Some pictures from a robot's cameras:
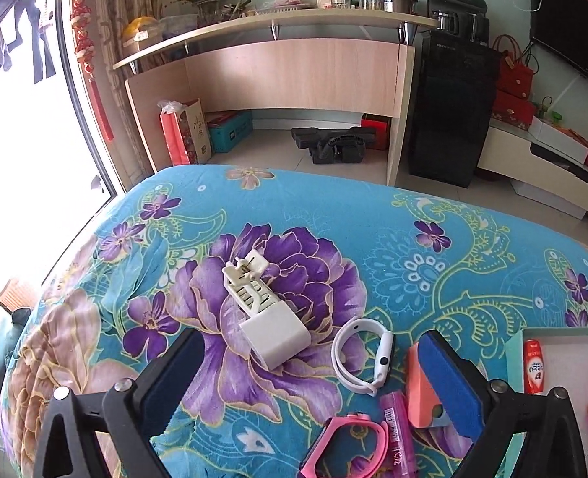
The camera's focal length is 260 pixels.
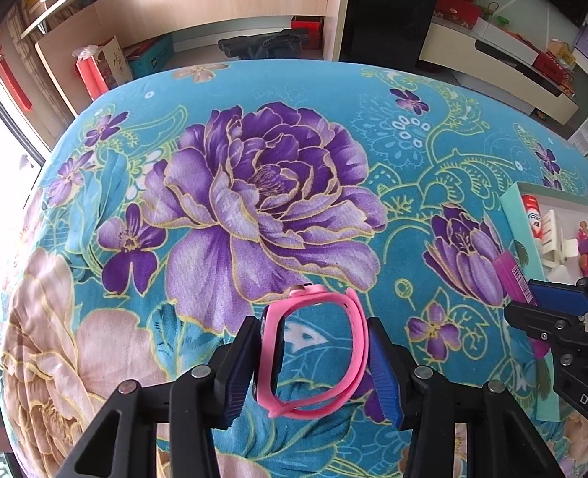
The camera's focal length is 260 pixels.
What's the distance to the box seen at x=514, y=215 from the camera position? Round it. 18 centimeters.
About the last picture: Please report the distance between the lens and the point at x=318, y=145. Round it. 21 centimeters.
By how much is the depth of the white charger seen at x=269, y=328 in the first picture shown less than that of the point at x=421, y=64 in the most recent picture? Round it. 84 centimeters.
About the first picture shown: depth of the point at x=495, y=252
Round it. 23 centimeters.
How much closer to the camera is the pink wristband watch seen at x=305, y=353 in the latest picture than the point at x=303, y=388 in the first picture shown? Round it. 3 centimeters.
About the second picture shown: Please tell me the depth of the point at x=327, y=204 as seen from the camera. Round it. 19 centimeters.
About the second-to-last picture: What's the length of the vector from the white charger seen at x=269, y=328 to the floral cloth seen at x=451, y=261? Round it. 20 centimeters.
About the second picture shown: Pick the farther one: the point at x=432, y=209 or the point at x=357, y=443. The point at x=432, y=209.
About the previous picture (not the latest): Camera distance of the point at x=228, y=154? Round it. 139 centimeters.
